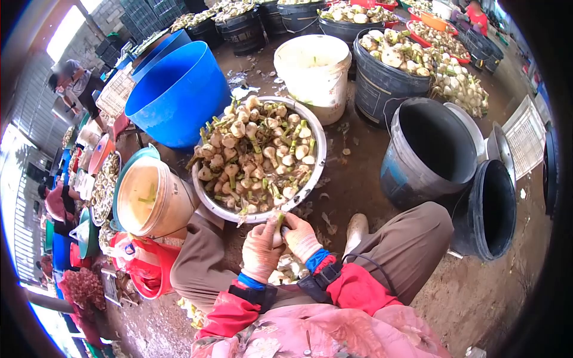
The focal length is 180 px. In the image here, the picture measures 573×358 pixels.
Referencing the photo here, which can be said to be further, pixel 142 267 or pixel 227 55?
pixel 227 55

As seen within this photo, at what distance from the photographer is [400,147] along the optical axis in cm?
41.9

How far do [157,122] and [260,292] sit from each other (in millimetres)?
806

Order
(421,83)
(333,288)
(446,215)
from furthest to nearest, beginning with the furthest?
(421,83), (333,288), (446,215)

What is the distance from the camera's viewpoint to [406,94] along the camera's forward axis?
0.493m

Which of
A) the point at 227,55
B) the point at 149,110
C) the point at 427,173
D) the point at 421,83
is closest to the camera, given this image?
the point at 427,173

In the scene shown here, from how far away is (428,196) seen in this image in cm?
42.0

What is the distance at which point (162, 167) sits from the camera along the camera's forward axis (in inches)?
21.56

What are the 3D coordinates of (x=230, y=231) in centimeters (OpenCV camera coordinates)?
(-20.0, 23.4, 71.2)

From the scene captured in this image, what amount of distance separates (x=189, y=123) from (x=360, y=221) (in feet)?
2.782

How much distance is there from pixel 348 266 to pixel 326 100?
25.03 inches

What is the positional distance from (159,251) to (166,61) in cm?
103.8

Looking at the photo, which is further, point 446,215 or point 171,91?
point 171,91

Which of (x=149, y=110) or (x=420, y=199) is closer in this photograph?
(x=420, y=199)

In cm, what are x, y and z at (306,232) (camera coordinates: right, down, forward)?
(5.9, 12.3, 37.5)

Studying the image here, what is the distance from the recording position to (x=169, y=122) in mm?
717

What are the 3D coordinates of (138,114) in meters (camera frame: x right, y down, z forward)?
(-0.645, -0.275, 0.623)

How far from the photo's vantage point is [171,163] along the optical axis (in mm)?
1102

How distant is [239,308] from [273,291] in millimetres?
92

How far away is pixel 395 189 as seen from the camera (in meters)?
0.565

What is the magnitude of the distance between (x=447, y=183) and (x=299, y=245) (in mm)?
426

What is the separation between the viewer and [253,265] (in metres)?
0.351

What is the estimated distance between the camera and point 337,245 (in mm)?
640
